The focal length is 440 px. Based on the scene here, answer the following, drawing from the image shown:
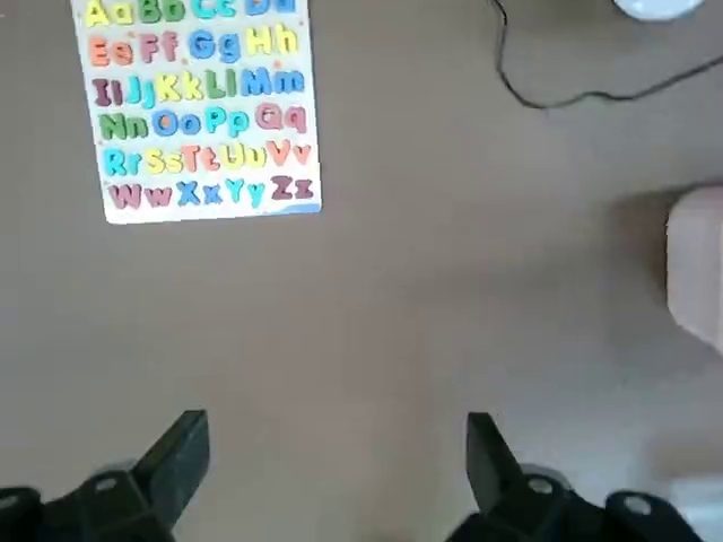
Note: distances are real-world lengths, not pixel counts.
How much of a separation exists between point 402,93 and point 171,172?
1.072ft

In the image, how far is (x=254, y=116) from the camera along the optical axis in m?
0.573

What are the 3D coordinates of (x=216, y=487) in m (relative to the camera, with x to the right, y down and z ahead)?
(-0.231, 0.330, 0.684)

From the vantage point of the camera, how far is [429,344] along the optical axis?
2.069 feet

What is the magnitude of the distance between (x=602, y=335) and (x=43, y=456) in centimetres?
86.7

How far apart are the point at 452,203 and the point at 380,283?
0.147 m

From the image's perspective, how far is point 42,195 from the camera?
0.601 m

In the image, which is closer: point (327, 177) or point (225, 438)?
point (327, 177)

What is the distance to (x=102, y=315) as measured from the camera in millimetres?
633

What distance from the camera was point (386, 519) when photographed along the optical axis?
68.8cm

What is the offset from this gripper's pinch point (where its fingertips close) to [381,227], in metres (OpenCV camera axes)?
(0.033, -0.119, 0.444)

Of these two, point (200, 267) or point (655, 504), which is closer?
point (655, 504)

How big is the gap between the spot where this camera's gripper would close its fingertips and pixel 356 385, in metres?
0.501

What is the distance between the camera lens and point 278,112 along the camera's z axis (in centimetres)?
57.2

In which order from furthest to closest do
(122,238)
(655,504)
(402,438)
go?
1. (402,438)
2. (122,238)
3. (655,504)

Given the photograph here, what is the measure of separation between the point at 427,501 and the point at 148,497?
2.166 ft

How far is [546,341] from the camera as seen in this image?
62.6 centimetres

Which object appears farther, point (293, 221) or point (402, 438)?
point (402, 438)

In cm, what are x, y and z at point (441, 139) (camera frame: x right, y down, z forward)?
(10.2, -18.2, 57.6)

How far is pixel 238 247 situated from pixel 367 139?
230mm

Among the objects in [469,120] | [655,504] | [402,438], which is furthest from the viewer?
[402,438]

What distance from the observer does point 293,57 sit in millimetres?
558

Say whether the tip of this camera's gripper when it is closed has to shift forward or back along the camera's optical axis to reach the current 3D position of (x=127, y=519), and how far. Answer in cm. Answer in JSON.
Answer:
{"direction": "back", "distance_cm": 7.1}

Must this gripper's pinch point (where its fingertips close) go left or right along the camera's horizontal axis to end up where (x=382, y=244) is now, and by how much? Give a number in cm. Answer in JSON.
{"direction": "right", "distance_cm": 3.4}

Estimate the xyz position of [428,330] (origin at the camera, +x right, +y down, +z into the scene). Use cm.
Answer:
(9.3, 7.6, 62.7)

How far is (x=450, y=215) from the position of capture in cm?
59.5

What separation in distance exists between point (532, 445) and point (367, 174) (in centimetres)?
47.0
